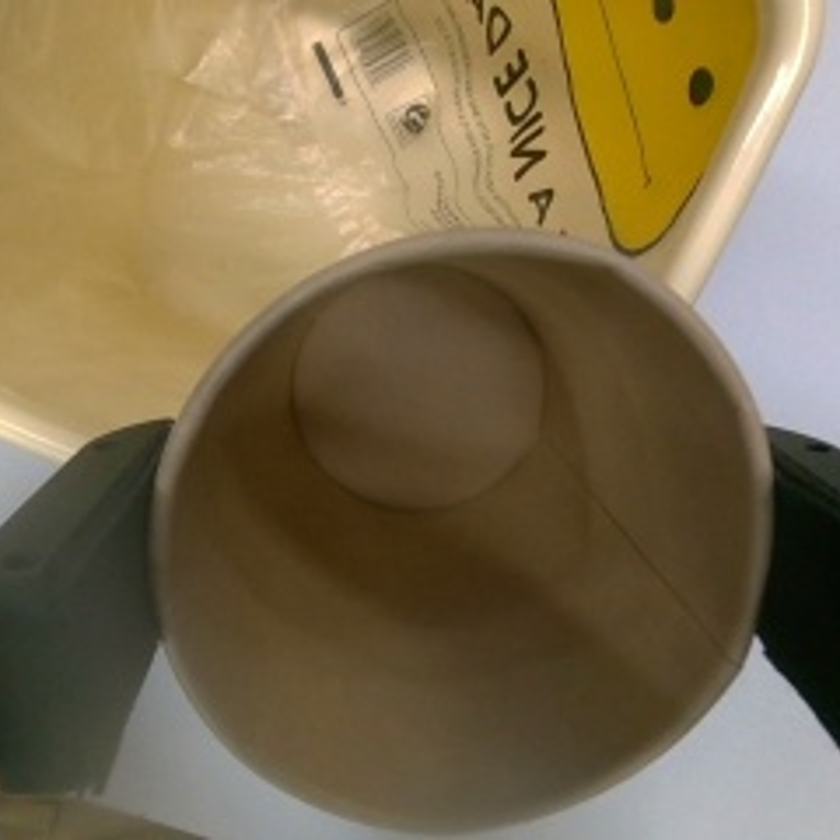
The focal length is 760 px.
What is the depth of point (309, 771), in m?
0.079
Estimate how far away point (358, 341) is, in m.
0.150
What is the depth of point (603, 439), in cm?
11.7
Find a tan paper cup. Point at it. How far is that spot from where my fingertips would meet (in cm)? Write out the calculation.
Where the fingertips would meet: at (440, 463), depth ~ 11.2 cm
Tan paper cup: at (460, 498), depth ~ 16.2 cm
Forward = object depth - fingertip depth = 16.2 - 11.2 = 5.0 cm
Right of the fingertips ~ 0.8 cm
Down from the fingertips ~ 1.0 cm
Straight-line distance = sqrt(forward**2 + right**2 + down**2) = sqrt(5.0**2 + 0.8**2 + 1.0**2) = 5.2 cm
